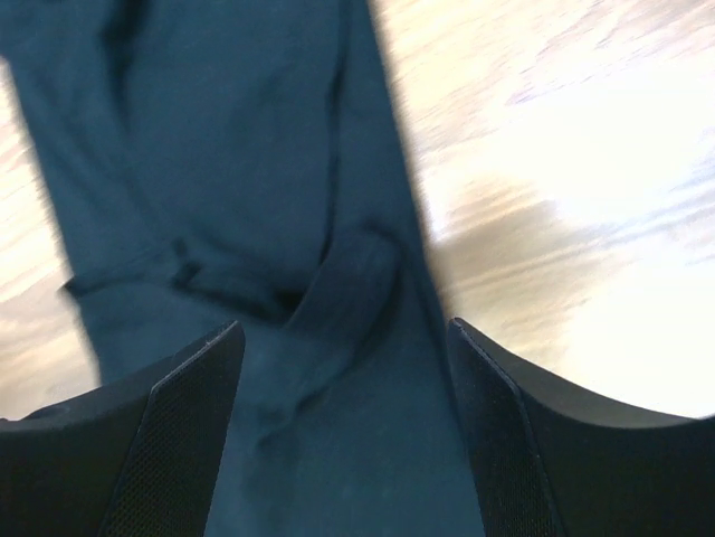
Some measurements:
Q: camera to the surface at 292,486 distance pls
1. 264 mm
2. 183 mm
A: 1.
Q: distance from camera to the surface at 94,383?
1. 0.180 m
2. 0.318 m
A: 2.
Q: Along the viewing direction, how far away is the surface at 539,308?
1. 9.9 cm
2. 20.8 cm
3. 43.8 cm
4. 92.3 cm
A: 2.
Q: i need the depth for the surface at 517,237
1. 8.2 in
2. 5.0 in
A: 1.
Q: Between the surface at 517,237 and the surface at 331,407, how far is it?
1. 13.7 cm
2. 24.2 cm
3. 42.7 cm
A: 1.
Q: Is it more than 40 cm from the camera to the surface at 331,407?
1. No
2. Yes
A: 1.
